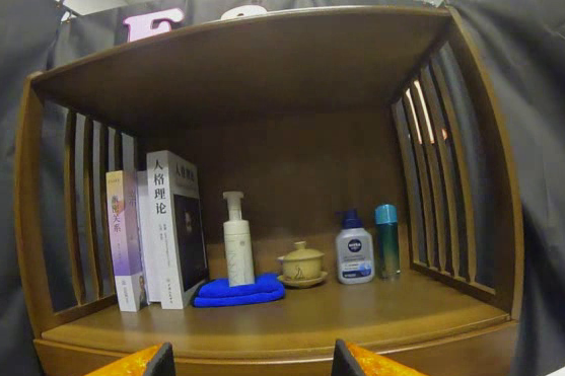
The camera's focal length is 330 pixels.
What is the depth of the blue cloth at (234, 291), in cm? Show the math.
True span ≈ 13.0 cm
Edges: (196, 296), (282, 285)
Apparent span = √((282 − 196)² + (296 − 285)²) = 87 px
Depth = focal length × true span ÷ apparent span = 330 × 13.0 ÷ 87 = 49.3 cm
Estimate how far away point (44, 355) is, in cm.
31.6
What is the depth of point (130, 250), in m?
0.471
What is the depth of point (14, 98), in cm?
90.4
